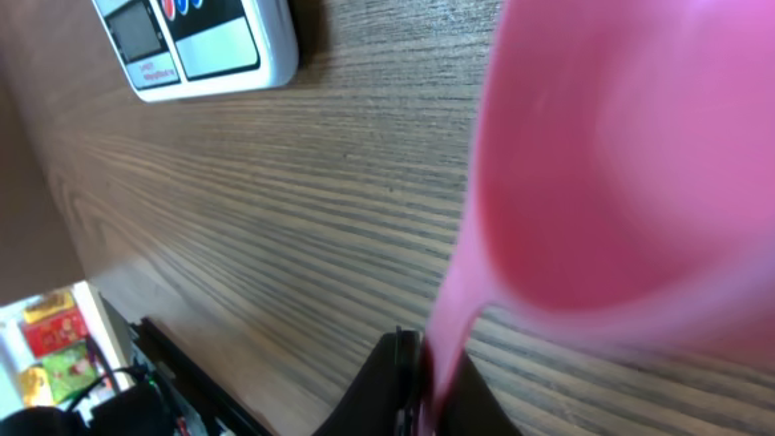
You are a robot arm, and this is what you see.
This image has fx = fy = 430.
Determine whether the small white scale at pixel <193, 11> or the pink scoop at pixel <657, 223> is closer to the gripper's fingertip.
the pink scoop
